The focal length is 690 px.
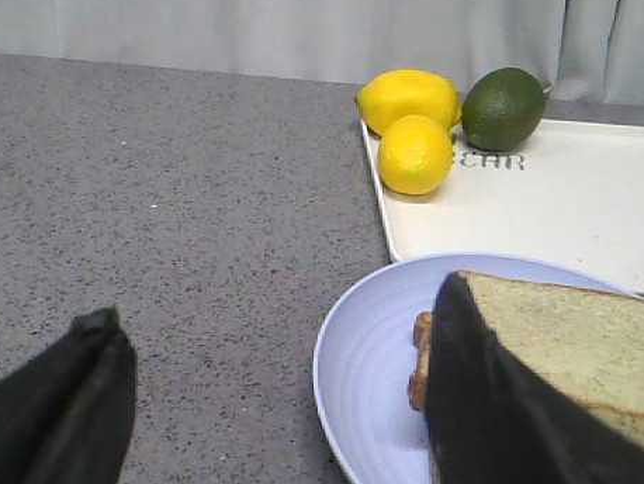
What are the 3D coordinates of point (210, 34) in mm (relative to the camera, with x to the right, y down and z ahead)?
(-116, -214, 700)

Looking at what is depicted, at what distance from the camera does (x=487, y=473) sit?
0.312ft

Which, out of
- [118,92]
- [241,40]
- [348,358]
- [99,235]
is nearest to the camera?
[348,358]

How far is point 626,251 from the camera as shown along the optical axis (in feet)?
1.677

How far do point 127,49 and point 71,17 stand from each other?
0.202ft

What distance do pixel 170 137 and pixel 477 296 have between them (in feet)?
1.103

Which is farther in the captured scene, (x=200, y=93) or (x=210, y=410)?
(x=200, y=93)

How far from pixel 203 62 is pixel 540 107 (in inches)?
13.48

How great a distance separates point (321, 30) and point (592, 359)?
492mm

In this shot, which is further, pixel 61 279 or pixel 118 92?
pixel 118 92

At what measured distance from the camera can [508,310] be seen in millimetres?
345

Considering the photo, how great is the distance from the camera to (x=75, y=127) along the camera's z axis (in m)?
0.583

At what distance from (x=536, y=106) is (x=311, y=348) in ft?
1.090

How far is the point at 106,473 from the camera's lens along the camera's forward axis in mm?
100

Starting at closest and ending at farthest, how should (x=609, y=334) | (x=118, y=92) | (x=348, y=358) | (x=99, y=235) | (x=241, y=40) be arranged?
1. (x=609, y=334)
2. (x=348, y=358)
3. (x=99, y=235)
4. (x=118, y=92)
5. (x=241, y=40)

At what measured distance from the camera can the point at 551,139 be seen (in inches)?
26.04

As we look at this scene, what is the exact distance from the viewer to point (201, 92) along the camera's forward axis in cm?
67.4

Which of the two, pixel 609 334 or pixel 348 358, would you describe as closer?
pixel 609 334

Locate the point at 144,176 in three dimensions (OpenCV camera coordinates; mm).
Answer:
(-137, -50, 526)

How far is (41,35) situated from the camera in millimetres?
687

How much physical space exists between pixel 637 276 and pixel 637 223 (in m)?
0.078

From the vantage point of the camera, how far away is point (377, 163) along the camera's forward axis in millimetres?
547

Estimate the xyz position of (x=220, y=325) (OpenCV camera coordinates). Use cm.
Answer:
(-5.9, 4.8, 39.7)
